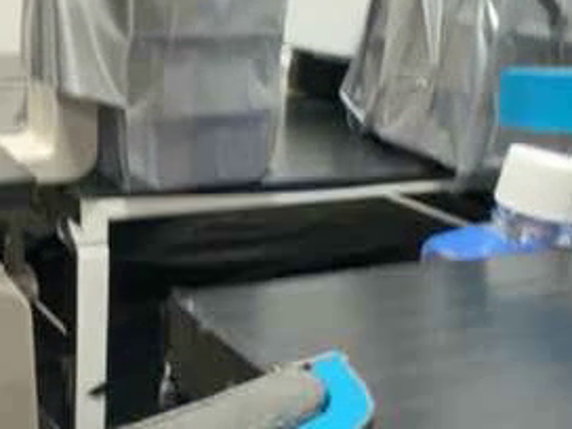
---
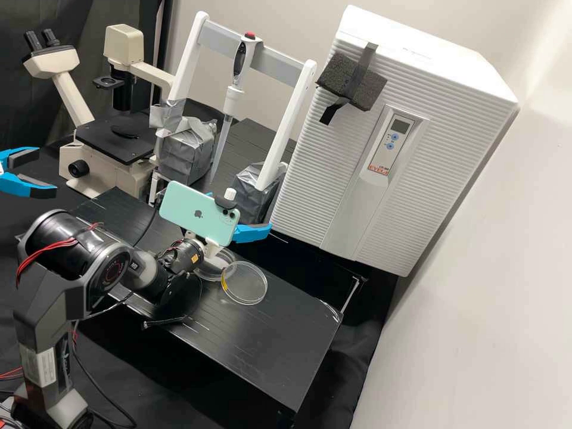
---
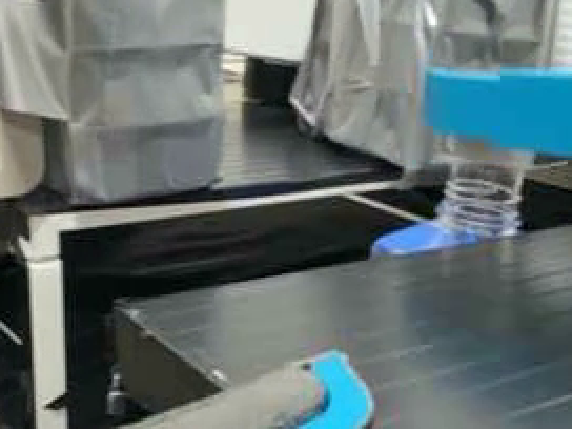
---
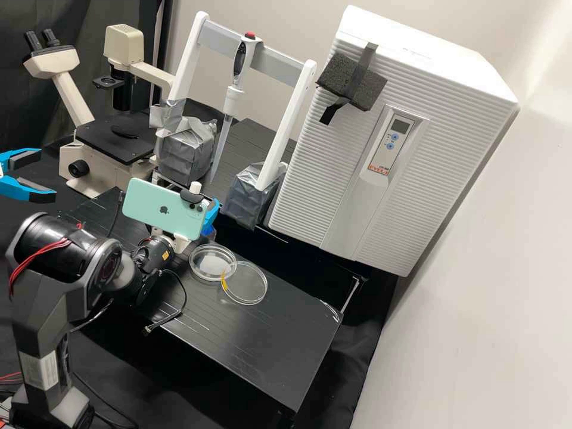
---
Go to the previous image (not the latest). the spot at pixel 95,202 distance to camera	43.0cm
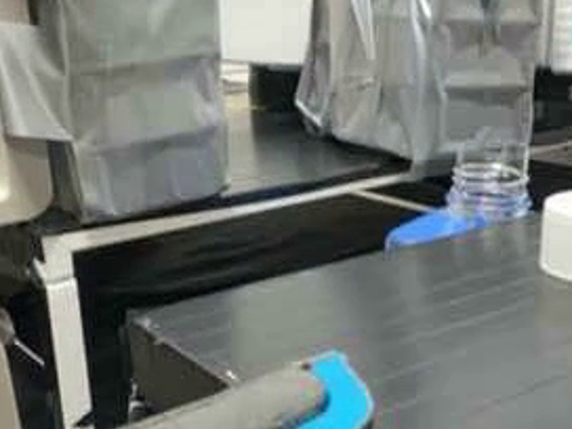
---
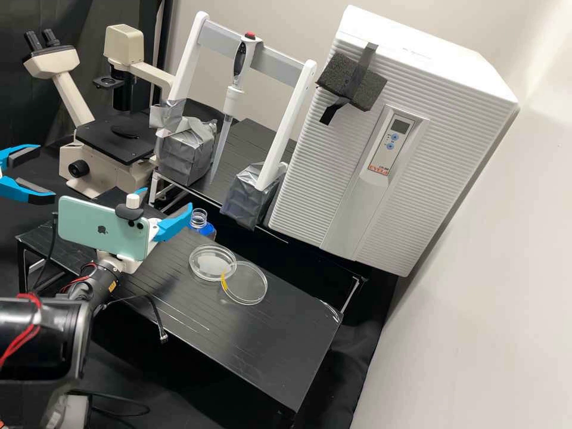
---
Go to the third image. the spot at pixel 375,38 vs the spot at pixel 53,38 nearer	The spot at pixel 53,38
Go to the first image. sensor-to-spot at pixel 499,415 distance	25.8cm
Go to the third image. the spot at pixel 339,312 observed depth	32.6cm
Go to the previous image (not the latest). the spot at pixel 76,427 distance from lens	44.7cm
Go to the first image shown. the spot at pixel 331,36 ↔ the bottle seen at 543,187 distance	30.6cm
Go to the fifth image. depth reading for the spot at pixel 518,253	37.9cm
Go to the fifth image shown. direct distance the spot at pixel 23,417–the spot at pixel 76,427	4.7cm
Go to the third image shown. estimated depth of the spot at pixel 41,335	43.2cm
